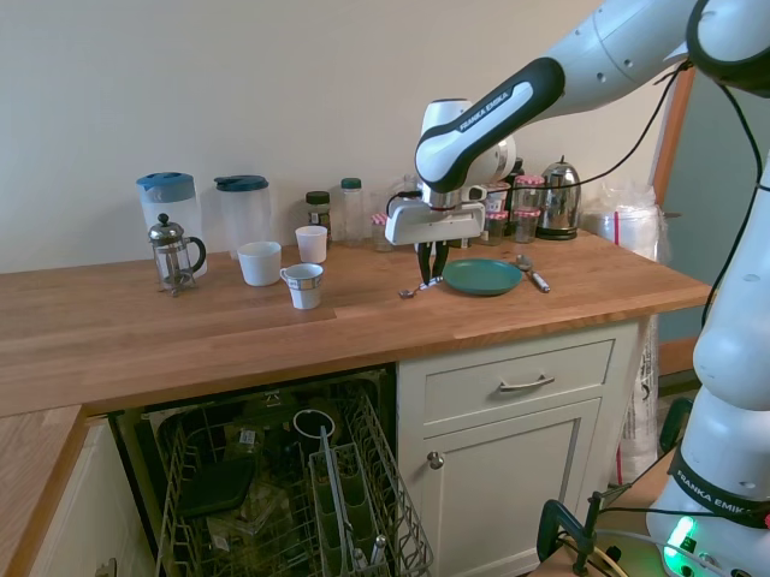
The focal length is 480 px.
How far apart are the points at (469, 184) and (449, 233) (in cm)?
18.2
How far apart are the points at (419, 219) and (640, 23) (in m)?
0.45
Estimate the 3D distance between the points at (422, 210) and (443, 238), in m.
0.08
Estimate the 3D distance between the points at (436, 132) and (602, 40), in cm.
24.0
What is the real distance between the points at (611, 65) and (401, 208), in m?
0.40
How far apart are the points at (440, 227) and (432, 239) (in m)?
0.03
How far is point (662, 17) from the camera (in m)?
0.51
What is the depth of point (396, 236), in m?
0.87
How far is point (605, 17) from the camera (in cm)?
54.3
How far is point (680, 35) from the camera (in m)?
0.51
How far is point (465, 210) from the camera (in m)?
0.91
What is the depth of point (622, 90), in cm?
58.6
